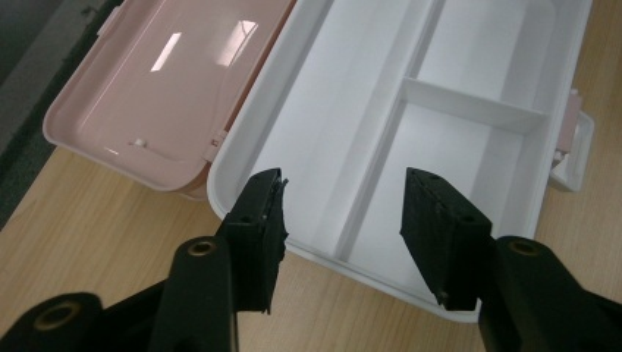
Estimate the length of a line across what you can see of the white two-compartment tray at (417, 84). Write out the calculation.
True span ≈ 15.6 cm
Edges: (271, 54), (548, 172)
Span in the image = sqrt((548 - 271)^2 + (172 - 54)^2) = 301 px
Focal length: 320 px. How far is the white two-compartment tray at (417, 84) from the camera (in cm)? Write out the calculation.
Distance = focal length * true span / span in the image = 320 * 15.6 / 301 = 16.6 cm
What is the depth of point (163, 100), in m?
0.243
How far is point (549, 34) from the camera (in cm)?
19.2
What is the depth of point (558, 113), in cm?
15.2
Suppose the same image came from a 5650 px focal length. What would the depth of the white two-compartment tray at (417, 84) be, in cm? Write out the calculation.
Distance = focal length * true span / span in the image = 5650 * 15.6 / 301 = 292.8 cm
